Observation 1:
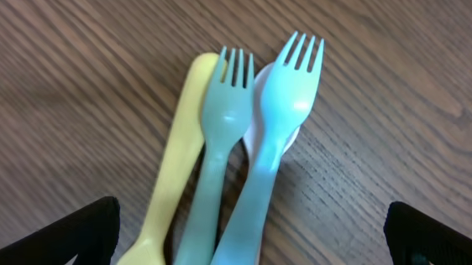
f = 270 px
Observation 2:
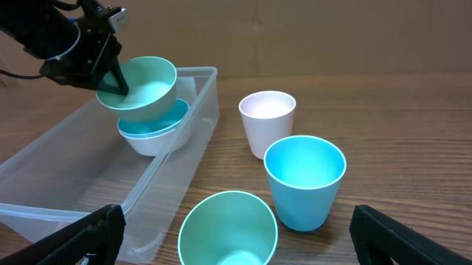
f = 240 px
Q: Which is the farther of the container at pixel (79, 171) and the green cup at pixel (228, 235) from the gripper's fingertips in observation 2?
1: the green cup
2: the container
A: 2
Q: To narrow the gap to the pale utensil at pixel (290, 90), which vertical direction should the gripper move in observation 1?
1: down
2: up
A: 2
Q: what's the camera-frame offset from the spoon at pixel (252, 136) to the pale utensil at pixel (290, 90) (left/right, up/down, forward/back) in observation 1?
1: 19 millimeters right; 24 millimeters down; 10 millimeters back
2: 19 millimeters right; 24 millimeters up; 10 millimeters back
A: 2
